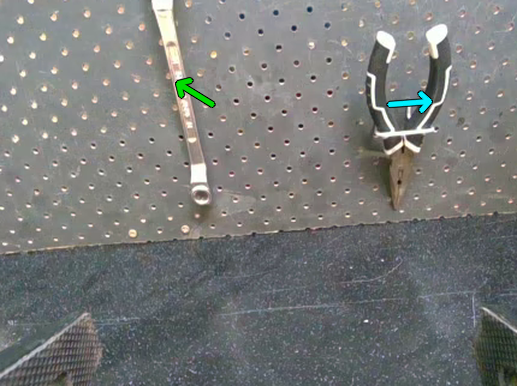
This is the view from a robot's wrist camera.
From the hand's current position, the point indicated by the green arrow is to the left.
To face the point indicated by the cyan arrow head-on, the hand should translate 10.5 cm to the right and 0.1 cm up.
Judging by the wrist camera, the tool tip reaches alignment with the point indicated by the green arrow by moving up.
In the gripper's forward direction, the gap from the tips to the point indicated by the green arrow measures 24.0 cm.
